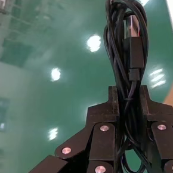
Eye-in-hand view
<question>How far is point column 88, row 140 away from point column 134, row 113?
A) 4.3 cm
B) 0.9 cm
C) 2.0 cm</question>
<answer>A</answer>
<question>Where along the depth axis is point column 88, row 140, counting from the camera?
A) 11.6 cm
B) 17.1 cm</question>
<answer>A</answer>
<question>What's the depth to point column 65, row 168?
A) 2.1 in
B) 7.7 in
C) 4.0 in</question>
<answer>C</answer>
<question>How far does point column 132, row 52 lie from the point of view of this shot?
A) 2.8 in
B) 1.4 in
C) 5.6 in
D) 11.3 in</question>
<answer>C</answer>
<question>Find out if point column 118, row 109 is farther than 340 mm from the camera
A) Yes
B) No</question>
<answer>B</answer>
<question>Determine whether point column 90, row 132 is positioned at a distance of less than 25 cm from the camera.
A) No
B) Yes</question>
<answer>B</answer>
